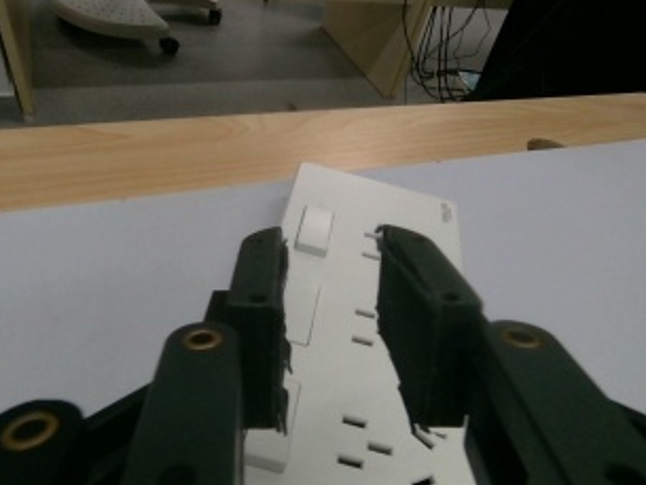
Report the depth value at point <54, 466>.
5.0 centimeters.
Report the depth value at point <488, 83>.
142.1 centimeters.
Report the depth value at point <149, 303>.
19.1 centimeters.
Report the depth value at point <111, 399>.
16.1 centimeters.
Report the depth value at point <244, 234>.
23.0 centimeters.
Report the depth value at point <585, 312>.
25.1 centimeters.
